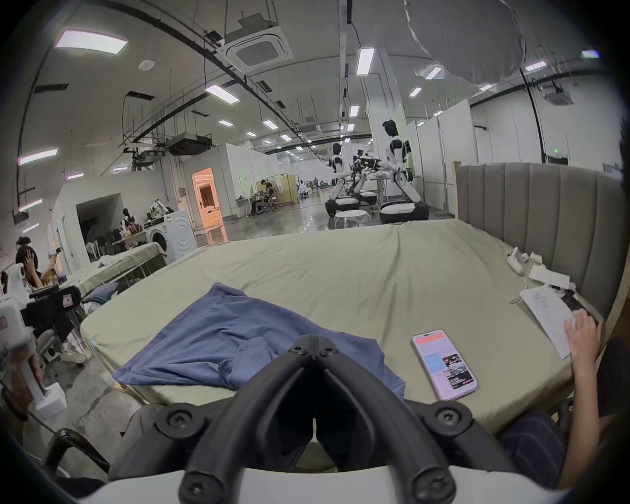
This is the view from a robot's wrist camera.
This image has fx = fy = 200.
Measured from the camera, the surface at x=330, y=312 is 450 millimetres away.
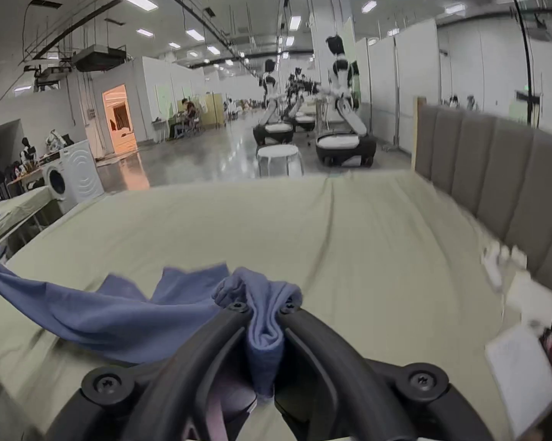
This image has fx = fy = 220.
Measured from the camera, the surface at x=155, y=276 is 482 millimetres away.
